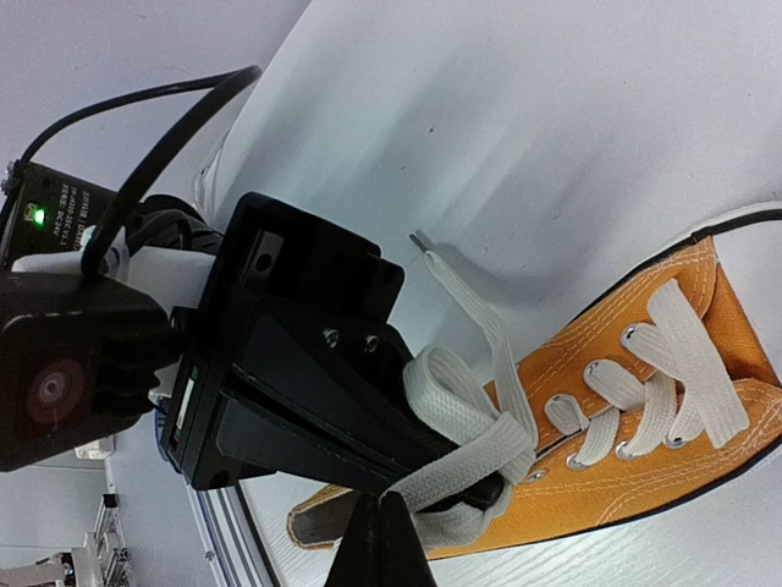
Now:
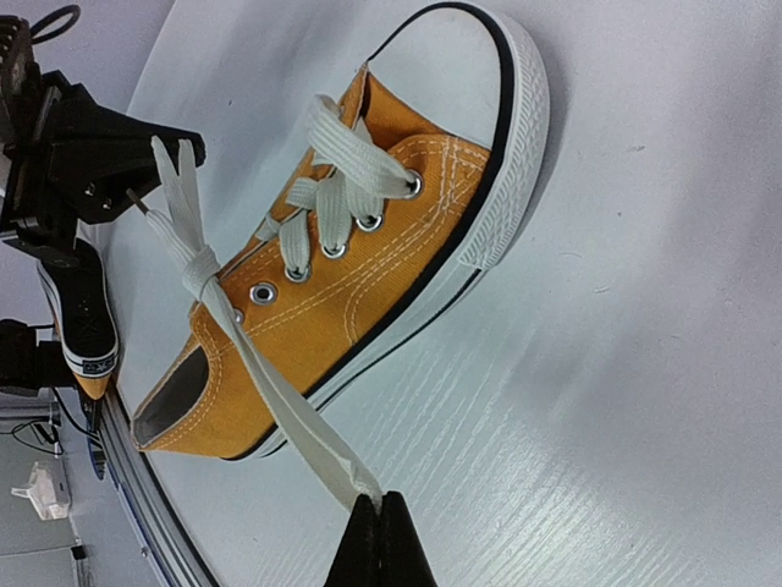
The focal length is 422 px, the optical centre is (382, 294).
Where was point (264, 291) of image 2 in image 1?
[538, 473]
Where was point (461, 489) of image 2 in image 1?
out of view
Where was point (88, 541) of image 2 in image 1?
[122, 489]
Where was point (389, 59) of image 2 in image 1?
[745, 261]
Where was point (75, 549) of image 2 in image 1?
[107, 497]
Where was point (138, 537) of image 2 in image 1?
[204, 541]
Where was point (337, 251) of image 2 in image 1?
[632, 456]
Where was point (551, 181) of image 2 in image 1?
out of view
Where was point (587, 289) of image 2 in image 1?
out of view
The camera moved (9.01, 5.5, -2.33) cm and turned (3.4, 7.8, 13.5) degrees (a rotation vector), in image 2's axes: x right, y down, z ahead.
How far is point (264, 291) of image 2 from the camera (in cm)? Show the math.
In image 1: (538, 473)
Lens distortion: too large to triangulate
Depth by eye ≈ 15.0 cm
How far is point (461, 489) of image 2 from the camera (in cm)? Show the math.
In image 1: out of view, so can't triangulate
Depth by eye ≈ 15.2 cm
